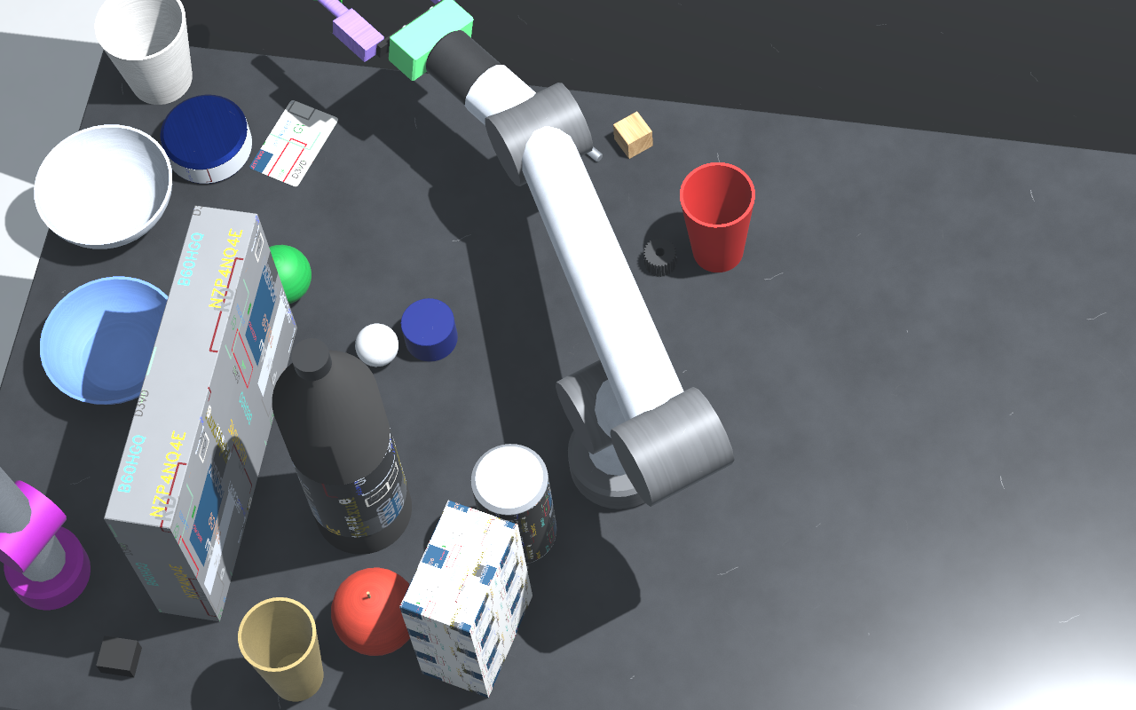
[request] Of the box at pixel (468, 598) and the cube at pixel (633, 135), which has the smaller depth?
1) the box
2) the cube
[reply] 1
[request] Which is further into the scene, the spot at pixel (19, 269) or the can at pixel (206, 138)?
1) the spot at pixel (19, 269)
2) the can at pixel (206, 138)
[reply] 1
[request] How far back from the lens is the ball at pixel (376, 345)?
1) 13 ft
2) 7 ft
[reply] 2
[request] Along the viewing direction, how far away is the spot at pixel (337, 683)?
1) 7 ft
2) 4 ft
3) 13 ft
[reply] 1
[request] Work out how far the spot at pixel (443, 313) is from the camera's viewpoint.
1) 7 ft
2) 3 ft
[reply] 1
[request] How far do you reckon the box at pixel (468, 598) is from the ball at pixel (376, 345)? Round it.
[reply] 1 ft.
[request] How far is the spot at pixel (477, 239) from where the picture was taken?
1) 5 ft
2) 8 ft
3) 13 ft
[reply] 2
[request] For this image, determine the depth of the spot at pixel (532, 255).
1) 5 ft
2) 8 ft
3) 12 ft
4) 20 ft
[reply] 2
